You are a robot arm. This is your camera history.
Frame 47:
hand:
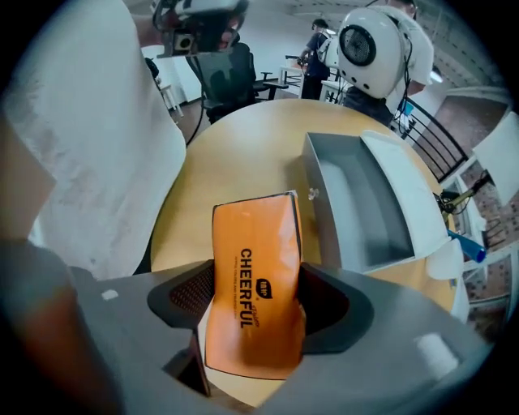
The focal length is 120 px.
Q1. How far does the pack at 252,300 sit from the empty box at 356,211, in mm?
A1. Close to 247 millimeters.

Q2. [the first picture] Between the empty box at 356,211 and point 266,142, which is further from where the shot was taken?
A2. Point 266,142, I'd say.

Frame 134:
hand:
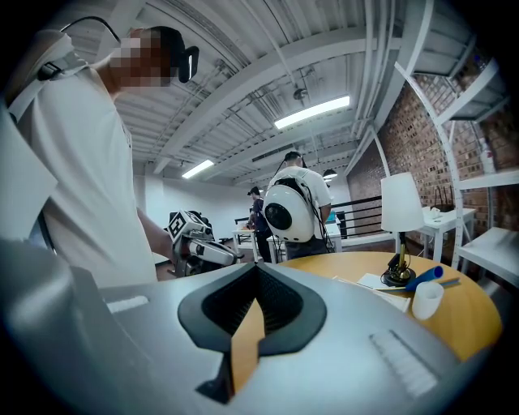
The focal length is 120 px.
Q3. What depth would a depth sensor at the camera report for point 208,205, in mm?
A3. Looks like 4506 millimeters.

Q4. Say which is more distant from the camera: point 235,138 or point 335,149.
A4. The farther one is point 335,149.

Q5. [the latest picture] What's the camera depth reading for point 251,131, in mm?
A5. It's 2849 millimeters away.

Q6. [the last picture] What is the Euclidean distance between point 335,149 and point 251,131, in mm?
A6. Around 3200 millimeters, point to point.

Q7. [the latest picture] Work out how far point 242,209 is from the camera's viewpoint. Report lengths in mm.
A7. Point 242,209 sits about 5330 millimeters away.

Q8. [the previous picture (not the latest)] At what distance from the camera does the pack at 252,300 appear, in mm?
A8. That's 65 millimeters.

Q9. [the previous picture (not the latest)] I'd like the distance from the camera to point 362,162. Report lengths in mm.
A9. It's 232 millimeters away.

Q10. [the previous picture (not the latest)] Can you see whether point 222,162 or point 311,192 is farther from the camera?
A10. The farther one is point 222,162.

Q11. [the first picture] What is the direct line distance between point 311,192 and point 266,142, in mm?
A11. Roughly 176 millimeters in a straight line.

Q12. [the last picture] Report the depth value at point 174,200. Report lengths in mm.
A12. The camera is 3683 millimeters from point 174,200.

